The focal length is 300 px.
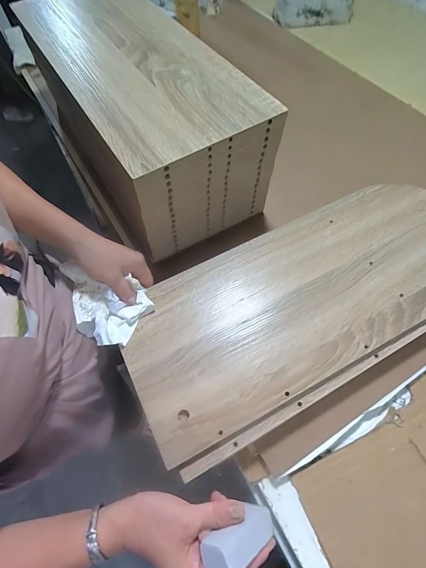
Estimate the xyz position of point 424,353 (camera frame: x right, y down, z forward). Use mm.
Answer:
(304, 101, 436)

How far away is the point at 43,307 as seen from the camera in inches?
13.25

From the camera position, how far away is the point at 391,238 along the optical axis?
19.20 inches

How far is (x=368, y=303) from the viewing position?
436 mm

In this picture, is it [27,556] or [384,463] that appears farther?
[384,463]

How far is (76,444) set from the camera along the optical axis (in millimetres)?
414

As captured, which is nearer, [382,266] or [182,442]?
[182,442]

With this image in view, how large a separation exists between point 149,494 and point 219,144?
15.98 inches

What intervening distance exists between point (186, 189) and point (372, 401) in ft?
1.298

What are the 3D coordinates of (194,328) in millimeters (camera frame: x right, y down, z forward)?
(-26, 64, 426)

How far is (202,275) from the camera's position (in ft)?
1.537

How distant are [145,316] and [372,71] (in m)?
0.903

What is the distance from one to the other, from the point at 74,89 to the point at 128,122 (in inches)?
4.69

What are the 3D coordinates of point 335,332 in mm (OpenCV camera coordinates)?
(168, 68, 417)

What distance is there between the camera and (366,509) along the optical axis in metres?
0.372

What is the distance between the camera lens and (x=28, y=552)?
270mm

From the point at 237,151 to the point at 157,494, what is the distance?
1.390ft

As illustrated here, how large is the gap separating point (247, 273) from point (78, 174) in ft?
1.575

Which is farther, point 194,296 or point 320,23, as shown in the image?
point 320,23

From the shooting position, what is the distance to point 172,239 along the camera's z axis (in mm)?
502

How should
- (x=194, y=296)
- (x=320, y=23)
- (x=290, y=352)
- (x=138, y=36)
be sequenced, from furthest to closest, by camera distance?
(x=320, y=23)
(x=138, y=36)
(x=194, y=296)
(x=290, y=352)

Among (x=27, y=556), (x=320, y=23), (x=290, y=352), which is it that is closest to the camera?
(x=27, y=556)

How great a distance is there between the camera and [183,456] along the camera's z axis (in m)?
0.349
